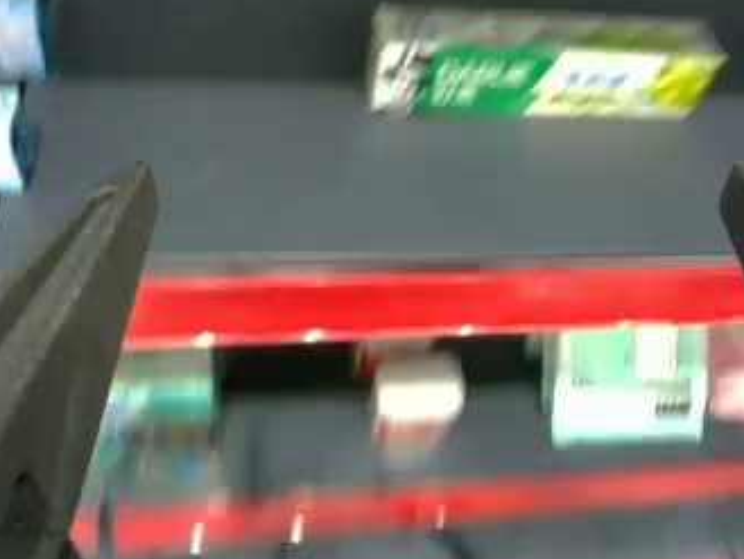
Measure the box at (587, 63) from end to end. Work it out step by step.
Real span: about 22.4 cm
Edge pixels: (369, 59), (720, 66)
Apparent span = sqrt((720 - 369)^2 + (66 - 59)^2) = 351 px
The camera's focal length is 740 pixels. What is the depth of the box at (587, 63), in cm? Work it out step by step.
Depth = focal length * real span / apparent span = 740 * 22.4 / 351 = 47.2 cm
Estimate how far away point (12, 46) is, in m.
0.42
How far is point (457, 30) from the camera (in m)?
0.44
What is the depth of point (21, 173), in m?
0.38
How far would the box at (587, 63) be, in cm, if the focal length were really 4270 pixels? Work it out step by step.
Depth = focal length * real span / apparent span = 4270 * 22.4 / 351 = 272.5 cm
